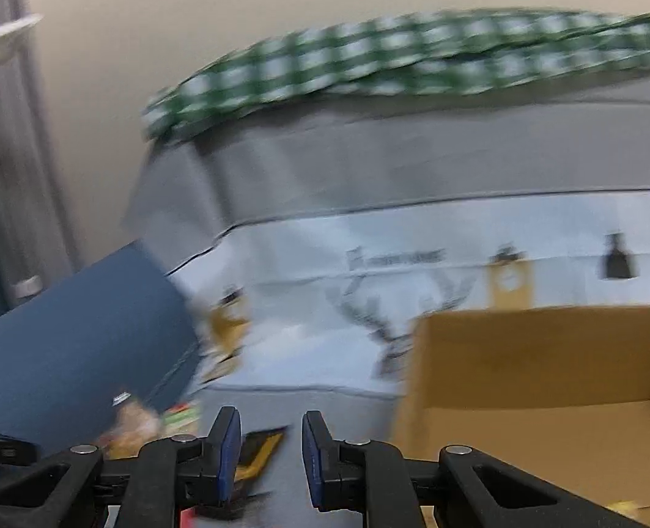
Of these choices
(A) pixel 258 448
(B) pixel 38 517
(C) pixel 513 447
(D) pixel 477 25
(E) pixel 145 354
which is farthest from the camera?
(D) pixel 477 25

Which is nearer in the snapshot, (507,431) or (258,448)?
(507,431)

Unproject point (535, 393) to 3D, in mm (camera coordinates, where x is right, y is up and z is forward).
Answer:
(195, -112, 375)

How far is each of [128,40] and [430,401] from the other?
2.875 ft

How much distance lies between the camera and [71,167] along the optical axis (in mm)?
930

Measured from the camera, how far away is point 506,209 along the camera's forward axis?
57.6cm

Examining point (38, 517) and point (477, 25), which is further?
point (477, 25)

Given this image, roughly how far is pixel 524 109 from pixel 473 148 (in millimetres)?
95

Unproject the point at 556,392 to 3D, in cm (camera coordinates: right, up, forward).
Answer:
(21.5, -10.9, 36.8)

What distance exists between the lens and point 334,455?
0.097 m

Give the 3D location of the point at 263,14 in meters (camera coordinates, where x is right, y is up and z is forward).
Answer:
(-0.099, 0.459, 0.744)

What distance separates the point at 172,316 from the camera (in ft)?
1.794

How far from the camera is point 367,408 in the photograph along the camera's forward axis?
0.457 meters

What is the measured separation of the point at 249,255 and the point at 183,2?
0.546 m

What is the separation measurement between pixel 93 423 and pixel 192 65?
68.6 cm

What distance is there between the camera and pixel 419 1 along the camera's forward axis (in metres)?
0.679

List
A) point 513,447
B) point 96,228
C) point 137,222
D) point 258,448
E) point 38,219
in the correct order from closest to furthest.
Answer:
point 513,447, point 258,448, point 137,222, point 38,219, point 96,228

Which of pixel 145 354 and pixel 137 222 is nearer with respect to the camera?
pixel 145 354

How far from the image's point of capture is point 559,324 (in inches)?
13.62

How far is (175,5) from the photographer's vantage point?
76.8 centimetres

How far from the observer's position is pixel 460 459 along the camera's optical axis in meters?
0.084

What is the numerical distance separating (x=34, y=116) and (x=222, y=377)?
77.8 centimetres

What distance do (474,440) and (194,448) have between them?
1.080 feet
